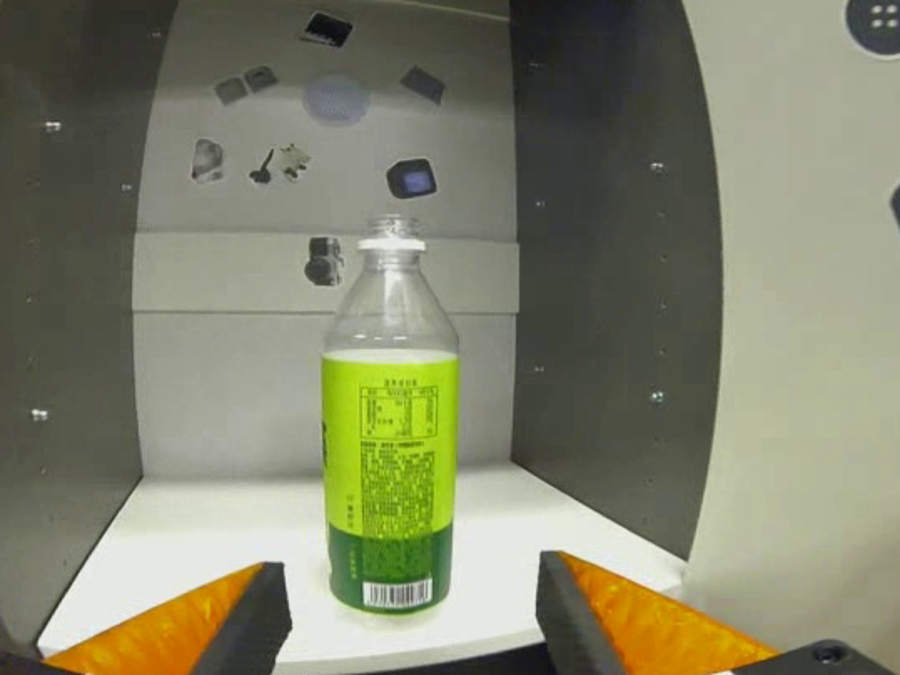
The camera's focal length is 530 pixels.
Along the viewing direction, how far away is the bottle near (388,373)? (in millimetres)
220 millimetres.
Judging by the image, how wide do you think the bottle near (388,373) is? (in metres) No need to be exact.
0.06 metres.
